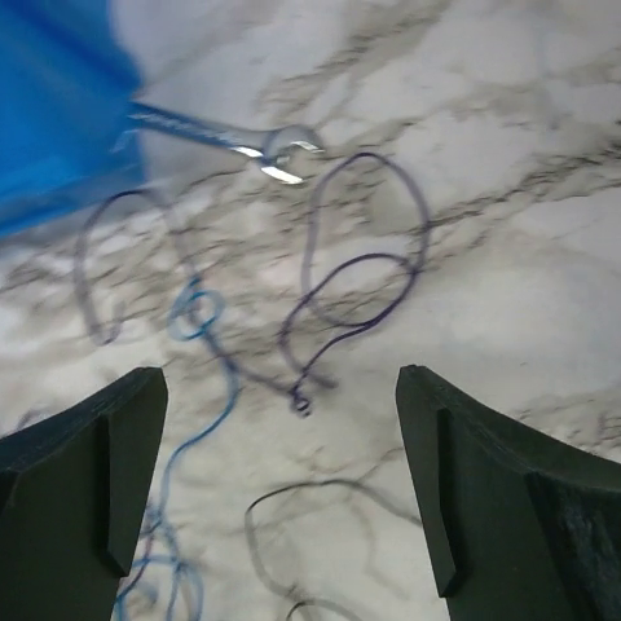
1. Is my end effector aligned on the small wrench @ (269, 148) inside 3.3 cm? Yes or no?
Yes.
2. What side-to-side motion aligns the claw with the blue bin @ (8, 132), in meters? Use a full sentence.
In the left-right direction, the blue bin @ (8, 132) is displaced from the claw by 0.160 m left.
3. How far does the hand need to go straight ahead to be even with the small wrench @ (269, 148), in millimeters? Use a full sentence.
Ignoring sideways offset, the small wrench @ (269, 148) is ahead of the fingertips along the tool axis by 147 mm.
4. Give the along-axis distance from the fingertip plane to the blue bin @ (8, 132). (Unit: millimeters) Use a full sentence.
Projected onto the approach axis, the distance from the fingertips to the blue bin @ (8, 132) comes to 184 mm.
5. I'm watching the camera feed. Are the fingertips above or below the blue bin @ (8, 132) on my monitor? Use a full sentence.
In the frame, the fingertips are below the blue bin @ (8, 132).
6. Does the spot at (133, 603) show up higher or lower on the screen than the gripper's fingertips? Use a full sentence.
The spot at (133, 603) is lower in the 2D image.
